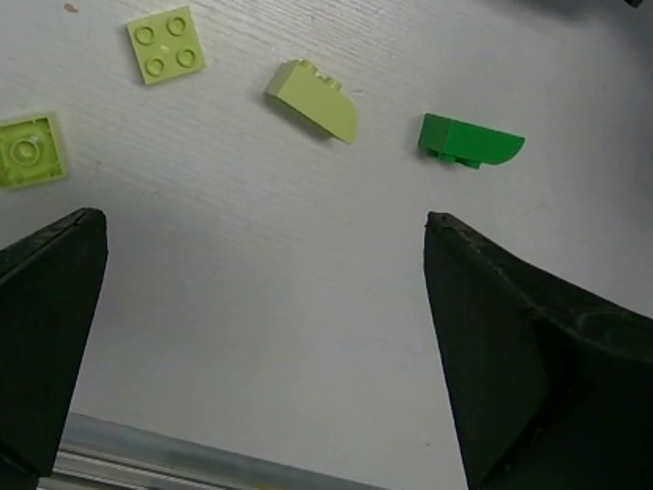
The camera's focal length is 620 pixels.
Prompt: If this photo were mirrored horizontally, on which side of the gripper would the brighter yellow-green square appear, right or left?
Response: Right

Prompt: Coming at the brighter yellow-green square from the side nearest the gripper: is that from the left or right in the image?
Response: Right

